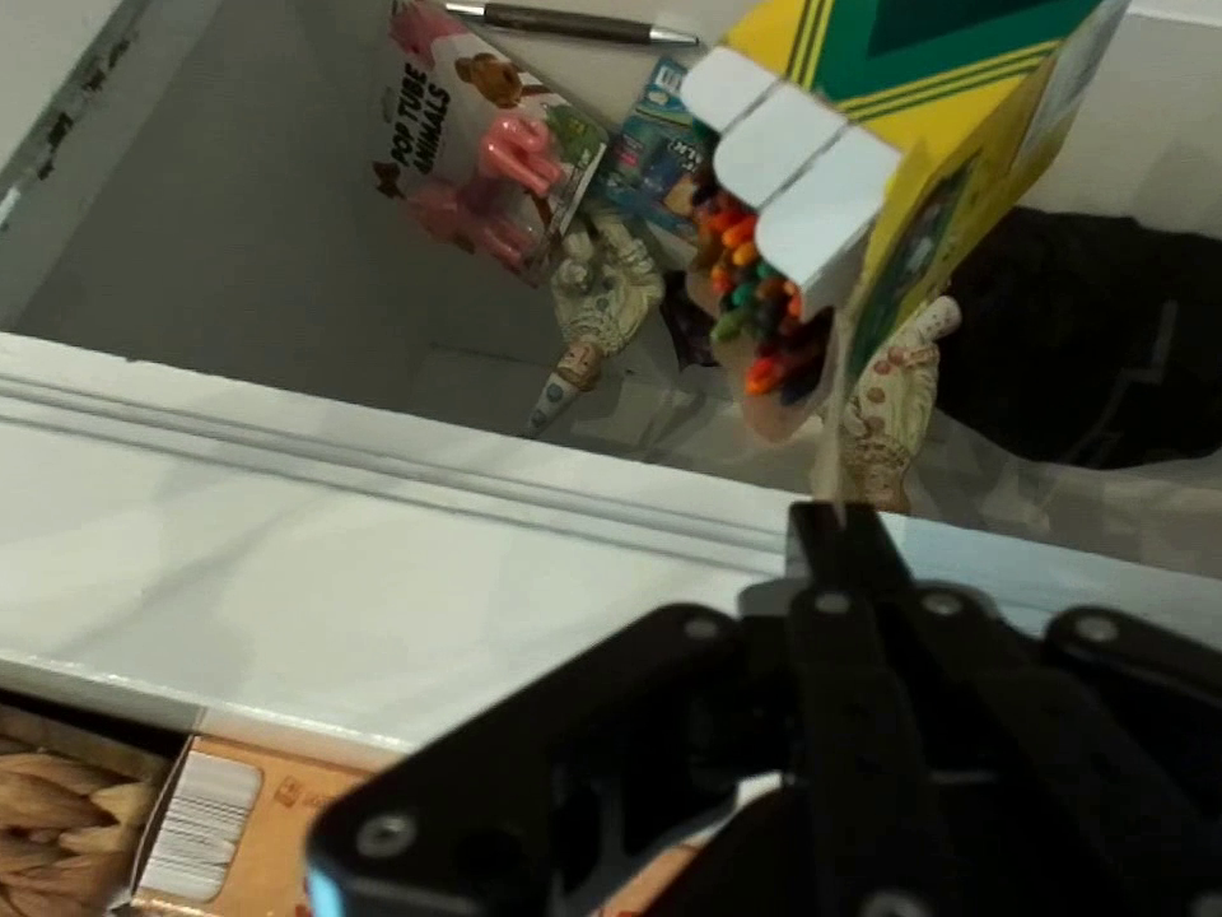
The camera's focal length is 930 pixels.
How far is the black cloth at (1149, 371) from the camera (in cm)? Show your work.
True span ~ 13.8 cm
Edges: (1137, 464), (1167, 233)
Apparent span = sqrt((1167 - 1137)**2 + (464 - 233)**2) = 233 px
Depth = focal length * true span / apparent span = 930 * 13.8 / 233 = 55.1 cm
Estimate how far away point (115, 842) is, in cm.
30.0
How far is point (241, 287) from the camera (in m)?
0.534
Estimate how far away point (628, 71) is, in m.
0.516
